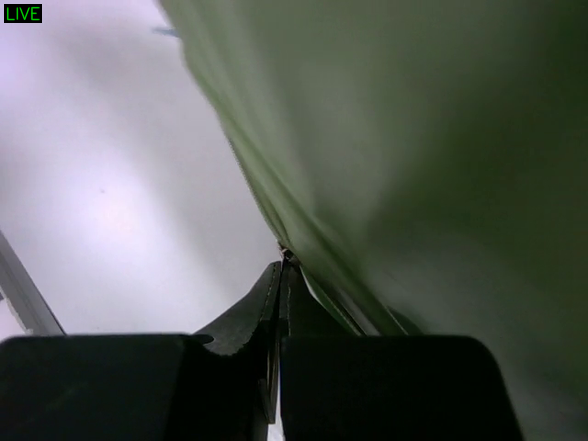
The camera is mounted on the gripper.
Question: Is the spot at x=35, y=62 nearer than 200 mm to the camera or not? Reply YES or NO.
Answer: NO.

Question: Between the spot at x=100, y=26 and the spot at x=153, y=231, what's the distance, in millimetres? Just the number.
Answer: 246

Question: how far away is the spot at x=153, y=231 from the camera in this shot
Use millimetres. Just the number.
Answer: 286

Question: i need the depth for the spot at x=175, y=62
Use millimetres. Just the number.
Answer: 335

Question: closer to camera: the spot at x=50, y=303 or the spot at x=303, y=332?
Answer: spot at x=303, y=332

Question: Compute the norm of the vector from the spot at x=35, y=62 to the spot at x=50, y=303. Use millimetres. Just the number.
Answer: 263

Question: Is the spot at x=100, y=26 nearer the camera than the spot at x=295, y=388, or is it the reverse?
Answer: spot at x=295, y=388

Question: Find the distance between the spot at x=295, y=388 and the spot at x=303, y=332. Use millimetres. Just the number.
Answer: 49

